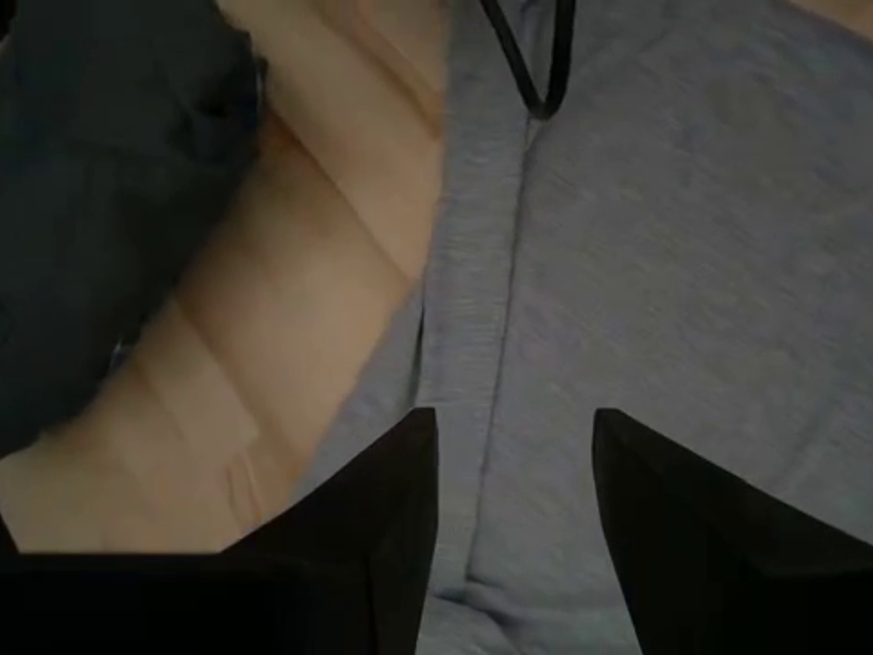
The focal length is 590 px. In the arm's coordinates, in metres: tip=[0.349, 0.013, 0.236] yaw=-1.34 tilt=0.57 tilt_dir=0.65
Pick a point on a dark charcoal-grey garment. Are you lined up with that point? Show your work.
Dark charcoal-grey garment: at (737, 261)
Going straight down, the gripper lands at: (588, 426)
Error right in the image ≈ 0.087 m
Error up in the image ≈ 0.095 m
Image right, in the arm's axes = (cos(yaw), sin(yaw)) = (cos(-1.34), sin(-1.34)) = (0.229, -0.973)
Image up, in the arm's axes = (-sin(yaw), cos(yaw)) = (0.973, 0.229)
Move = error right * image right + error up * image up = 0.087 * (0.229, -0.973) + 0.095 * (0.973, 0.229) = (0.112, -0.063) m
Goal = tip + move = (0.349, 0.013) + (0.112, -0.063) = (0.461, -0.050) m
Length of the move = sqrt(0.112^2 + (-0.063)^2) = 0.129 m
Lined up (within 0.02 m)? 0.129 >= 0.02, so no
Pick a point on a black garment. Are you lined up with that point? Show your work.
Black garment: at (53, 199)
Going straight down, the gripper lands at: (588, 426)
Error right in the image ≈ -0.299 m
Error up in the image ≈ 0.129 m
Image right, in the arm's axes = (cos(yaw), sin(yaw)) = (cos(-1.34), sin(-1.34)) = (0.229, -0.973)
Image up, in the arm's axes = (-sin(yaw), cos(yaw)) = (0.973, 0.229)
Move = error right * image right + error up * image up = -0.299 * (0.229, -0.973) + 0.129 * (0.973, 0.229) = (0.057, 0.320) m
Goal = tip + move = (0.349, 0.013) + (0.057, 0.320) = (0.406, 0.333) m
Length of the move = sqrt(0.057^2 + 0.320^2) = 0.325 m
Lined up (within 0.02 m)? 0.325 >= 0.02, so no
